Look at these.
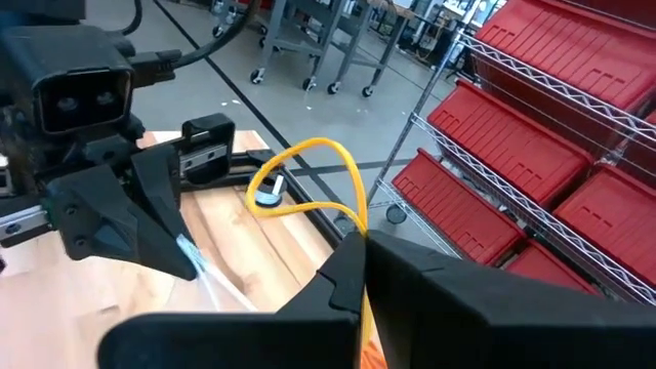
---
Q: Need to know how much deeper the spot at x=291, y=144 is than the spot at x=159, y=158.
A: 84.1in
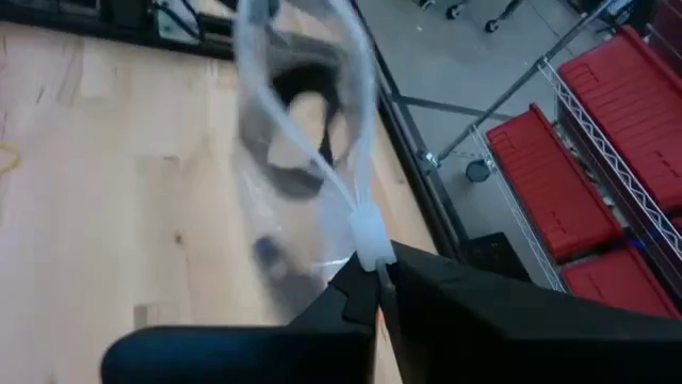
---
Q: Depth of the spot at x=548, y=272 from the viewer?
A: 44.5in
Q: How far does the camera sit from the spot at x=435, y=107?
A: 84.3in
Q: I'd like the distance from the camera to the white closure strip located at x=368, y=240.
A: 3.6in
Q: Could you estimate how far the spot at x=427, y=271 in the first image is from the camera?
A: 2.6in
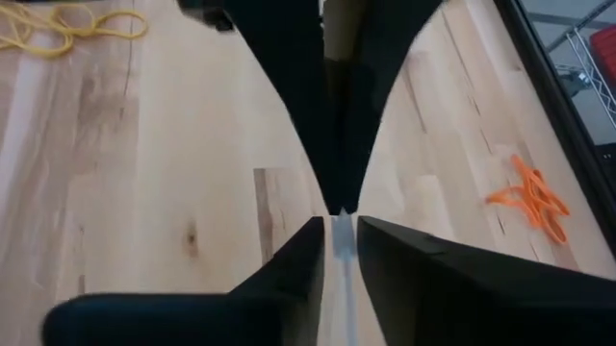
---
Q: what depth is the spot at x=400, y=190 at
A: 11.3in
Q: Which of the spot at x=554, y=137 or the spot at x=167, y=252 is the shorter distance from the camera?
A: The spot at x=167, y=252
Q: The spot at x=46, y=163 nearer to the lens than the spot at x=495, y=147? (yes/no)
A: Yes
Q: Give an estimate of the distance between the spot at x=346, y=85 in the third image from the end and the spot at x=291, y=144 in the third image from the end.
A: 70.4in
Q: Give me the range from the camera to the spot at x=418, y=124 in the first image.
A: 52.8in
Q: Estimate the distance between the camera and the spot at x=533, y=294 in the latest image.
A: 1.7in
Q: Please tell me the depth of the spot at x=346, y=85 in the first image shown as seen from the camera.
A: 150.9in
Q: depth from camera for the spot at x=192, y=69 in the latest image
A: 11.1in
